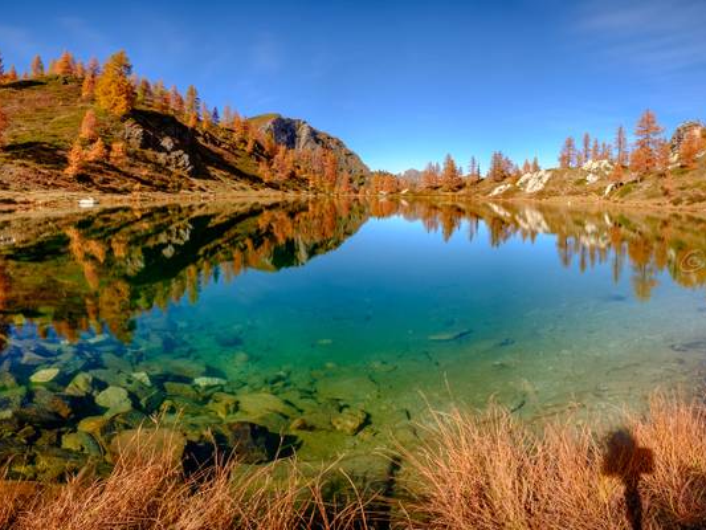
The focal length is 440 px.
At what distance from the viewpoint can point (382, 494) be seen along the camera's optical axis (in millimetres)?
8400

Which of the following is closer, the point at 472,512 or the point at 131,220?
the point at 472,512

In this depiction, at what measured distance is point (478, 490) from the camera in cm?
623

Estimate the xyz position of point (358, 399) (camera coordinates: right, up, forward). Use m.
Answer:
(0.16, -3.90, 12.87)

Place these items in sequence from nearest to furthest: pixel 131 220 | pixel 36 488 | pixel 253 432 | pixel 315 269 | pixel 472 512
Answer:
pixel 472 512, pixel 36 488, pixel 253 432, pixel 315 269, pixel 131 220

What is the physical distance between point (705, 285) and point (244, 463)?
2798cm

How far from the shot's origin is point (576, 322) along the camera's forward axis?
65.9ft

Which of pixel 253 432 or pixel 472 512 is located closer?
pixel 472 512

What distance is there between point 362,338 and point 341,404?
559 centimetres

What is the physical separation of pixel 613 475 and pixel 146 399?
11053mm

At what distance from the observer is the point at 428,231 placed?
62.5m

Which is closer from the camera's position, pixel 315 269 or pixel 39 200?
pixel 315 269

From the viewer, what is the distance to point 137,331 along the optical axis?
1766 centimetres

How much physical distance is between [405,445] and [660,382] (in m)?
8.39

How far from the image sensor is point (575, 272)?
1245 inches

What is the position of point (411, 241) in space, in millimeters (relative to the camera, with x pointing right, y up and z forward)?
(6745, 2666, 51285)

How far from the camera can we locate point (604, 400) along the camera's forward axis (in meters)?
12.2

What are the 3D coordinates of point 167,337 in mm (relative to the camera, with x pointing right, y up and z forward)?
(-7236, -2823, 17410)

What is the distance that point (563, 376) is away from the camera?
1407 centimetres

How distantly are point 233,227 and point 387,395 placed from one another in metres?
44.9

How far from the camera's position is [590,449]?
9.11m

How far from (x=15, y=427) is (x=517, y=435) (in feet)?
34.8

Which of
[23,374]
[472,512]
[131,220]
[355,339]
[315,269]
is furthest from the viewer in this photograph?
[131,220]
